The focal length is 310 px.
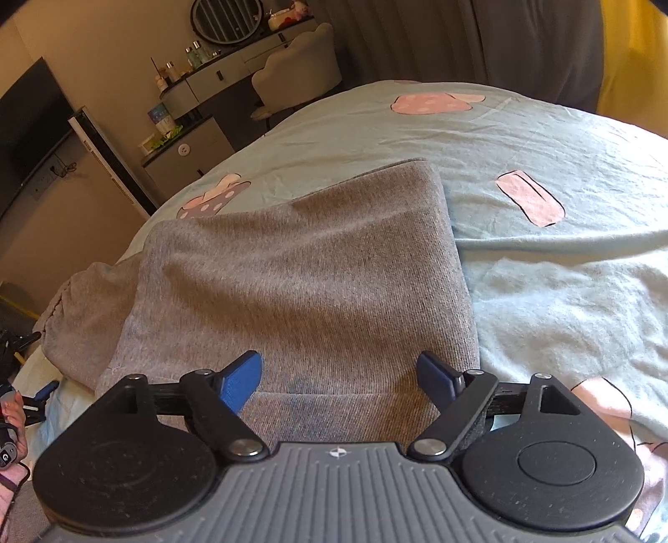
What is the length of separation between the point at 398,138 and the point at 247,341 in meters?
0.320

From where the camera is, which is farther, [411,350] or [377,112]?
[377,112]

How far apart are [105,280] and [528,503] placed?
1.715 feet

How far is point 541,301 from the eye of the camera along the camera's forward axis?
17.0 cm

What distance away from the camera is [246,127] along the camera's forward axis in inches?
55.16

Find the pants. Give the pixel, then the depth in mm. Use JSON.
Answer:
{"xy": [301, 284], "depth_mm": 198}

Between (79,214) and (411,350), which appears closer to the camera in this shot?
(411,350)

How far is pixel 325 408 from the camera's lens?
154 millimetres

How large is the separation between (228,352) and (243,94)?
60.79 inches

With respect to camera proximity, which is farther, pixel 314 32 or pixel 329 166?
pixel 314 32

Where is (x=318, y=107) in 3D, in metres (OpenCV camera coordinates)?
(-0.047, -0.375, 0.586)

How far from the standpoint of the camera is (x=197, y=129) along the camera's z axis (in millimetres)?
1218

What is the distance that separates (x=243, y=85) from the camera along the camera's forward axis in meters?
1.275

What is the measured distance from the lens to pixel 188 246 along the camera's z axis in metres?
0.260

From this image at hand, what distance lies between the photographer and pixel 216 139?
4.236 ft

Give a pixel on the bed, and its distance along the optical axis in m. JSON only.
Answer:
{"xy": [543, 167], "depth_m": 0.247}

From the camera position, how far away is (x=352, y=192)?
0.795 ft

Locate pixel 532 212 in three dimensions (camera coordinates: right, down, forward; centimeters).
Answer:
(15.9, -6.0, 21.9)

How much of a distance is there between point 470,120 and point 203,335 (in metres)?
0.410
